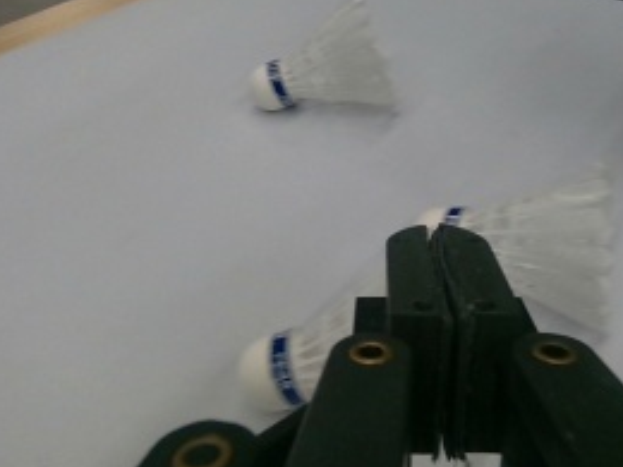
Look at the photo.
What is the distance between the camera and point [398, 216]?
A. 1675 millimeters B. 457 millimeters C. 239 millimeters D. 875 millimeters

C

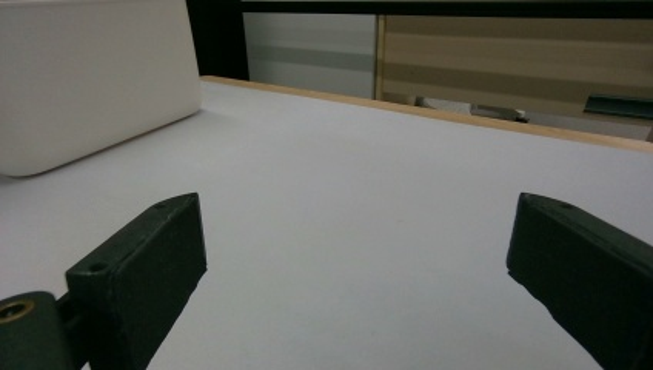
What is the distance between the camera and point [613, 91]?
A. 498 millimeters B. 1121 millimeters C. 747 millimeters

B

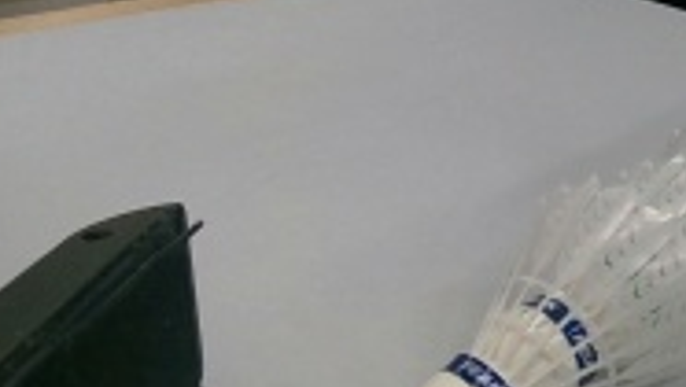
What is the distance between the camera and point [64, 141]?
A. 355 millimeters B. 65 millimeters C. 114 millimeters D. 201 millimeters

A

